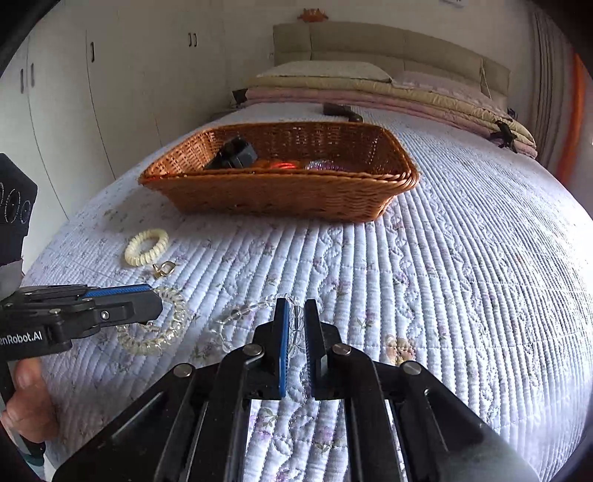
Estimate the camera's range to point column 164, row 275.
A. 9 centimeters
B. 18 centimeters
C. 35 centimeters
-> B
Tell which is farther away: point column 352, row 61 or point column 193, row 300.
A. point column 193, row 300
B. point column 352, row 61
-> B
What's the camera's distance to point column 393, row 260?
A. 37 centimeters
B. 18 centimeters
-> B
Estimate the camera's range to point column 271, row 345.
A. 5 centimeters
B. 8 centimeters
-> B
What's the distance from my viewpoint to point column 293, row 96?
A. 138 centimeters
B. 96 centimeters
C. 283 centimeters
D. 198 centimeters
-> B
